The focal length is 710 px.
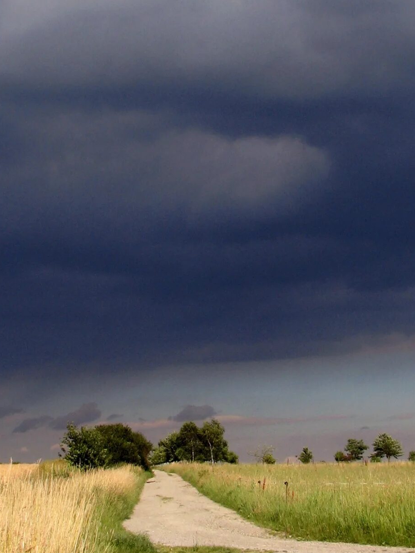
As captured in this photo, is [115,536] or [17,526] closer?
[17,526]

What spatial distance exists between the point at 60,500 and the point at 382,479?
82.3 feet

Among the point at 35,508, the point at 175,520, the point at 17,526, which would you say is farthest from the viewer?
the point at 175,520

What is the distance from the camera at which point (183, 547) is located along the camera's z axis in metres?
18.6

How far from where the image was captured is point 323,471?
4575 cm

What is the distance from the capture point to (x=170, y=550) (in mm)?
18315

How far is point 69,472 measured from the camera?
37.3 m

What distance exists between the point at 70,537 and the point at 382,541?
1209cm

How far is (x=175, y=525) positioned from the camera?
24.0m

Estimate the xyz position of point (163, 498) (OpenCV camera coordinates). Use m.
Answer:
(-2.23, 10.68, 35.97)

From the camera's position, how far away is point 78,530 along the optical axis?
32.0 ft

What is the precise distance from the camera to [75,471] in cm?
3751

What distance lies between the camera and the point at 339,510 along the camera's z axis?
21.0m

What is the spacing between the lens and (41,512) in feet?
30.8

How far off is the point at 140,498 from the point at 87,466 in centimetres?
673

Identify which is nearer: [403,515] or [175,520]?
[403,515]

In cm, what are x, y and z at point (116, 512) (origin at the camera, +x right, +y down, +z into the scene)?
(-314, 793, 2513)

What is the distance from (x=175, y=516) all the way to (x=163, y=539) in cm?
626

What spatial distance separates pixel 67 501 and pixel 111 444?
58584mm

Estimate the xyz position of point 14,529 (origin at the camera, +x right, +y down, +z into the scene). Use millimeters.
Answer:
(-1899, 2443, 7187)

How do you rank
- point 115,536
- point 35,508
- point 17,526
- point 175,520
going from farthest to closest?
point 175,520 > point 115,536 > point 35,508 > point 17,526

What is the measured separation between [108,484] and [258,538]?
13.1m

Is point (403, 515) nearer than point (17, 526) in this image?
No
